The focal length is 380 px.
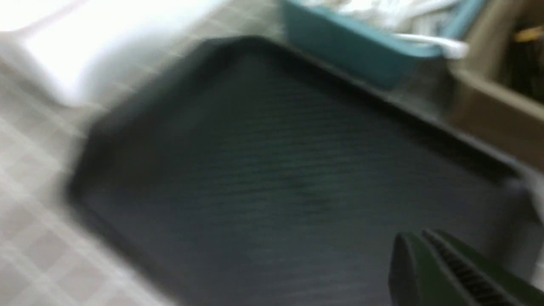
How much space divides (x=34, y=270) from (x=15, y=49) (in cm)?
19.9

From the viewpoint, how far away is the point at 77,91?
1.399ft

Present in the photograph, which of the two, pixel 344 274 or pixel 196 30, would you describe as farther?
pixel 196 30

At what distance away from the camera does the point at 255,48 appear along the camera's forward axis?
1.643 ft

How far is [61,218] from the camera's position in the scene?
34.7cm

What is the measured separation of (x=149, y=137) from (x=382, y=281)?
27.3cm

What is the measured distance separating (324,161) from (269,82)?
0.423 feet

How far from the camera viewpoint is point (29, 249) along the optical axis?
329 mm

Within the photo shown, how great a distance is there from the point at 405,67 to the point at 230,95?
0.660 ft

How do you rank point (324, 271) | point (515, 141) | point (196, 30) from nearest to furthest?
point (324, 271) → point (515, 141) → point (196, 30)

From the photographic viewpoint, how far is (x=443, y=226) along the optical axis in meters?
0.38

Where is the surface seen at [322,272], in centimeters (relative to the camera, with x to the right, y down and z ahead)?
(3.9, 10.1, 34.5)

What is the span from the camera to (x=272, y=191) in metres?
0.39

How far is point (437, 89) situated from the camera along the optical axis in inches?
19.35

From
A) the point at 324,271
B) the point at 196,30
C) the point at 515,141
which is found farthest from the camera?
the point at 196,30

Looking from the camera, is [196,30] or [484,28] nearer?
[484,28]

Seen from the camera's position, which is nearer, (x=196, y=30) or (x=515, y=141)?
(x=515, y=141)

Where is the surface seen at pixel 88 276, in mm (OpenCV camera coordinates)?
(-158, 97, 321)

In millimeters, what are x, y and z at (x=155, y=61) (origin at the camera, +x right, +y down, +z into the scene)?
(-154, -123, 484)

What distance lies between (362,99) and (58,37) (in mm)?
328

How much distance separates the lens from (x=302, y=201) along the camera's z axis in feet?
1.26

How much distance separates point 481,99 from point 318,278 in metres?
0.24

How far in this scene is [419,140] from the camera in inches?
17.39
